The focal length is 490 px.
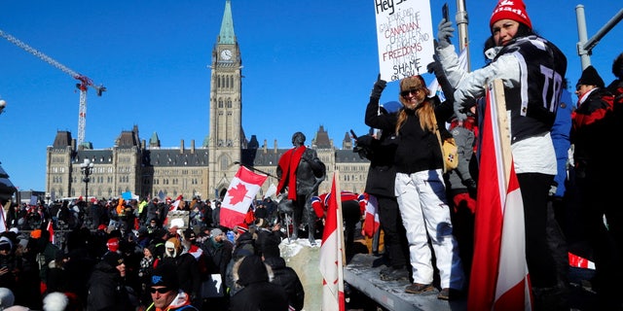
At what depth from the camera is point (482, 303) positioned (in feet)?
8.52

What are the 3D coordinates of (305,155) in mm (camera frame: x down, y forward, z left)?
(8, 8375, 109)

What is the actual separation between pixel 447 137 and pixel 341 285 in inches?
66.9

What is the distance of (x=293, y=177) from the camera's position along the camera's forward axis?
839 cm

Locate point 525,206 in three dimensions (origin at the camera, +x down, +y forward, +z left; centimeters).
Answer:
(30, 283, -124)

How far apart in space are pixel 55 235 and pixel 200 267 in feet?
40.5

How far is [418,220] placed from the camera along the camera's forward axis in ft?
13.3

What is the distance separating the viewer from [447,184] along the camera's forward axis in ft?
15.5

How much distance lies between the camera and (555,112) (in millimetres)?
2848

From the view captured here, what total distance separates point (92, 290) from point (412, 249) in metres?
3.78

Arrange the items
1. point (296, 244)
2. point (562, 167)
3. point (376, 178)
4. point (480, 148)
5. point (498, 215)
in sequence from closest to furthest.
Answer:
point (498, 215) < point (480, 148) < point (562, 167) < point (376, 178) < point (296, 244)

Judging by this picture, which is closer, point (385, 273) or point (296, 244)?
point (385, 273)

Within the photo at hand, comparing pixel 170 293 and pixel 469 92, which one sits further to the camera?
pixel 170 293

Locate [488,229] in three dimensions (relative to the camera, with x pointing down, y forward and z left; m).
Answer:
(0.40, 2.63, -0.96)

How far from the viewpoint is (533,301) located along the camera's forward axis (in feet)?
8.80

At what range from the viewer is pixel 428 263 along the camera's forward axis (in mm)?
3957

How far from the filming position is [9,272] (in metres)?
6.38

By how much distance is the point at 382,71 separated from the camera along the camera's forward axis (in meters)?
6.13

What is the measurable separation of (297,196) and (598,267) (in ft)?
17.2

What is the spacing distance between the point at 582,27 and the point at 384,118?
6.43m

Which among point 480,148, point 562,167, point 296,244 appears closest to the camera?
point 480,148

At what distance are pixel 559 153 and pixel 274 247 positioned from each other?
11.0ft
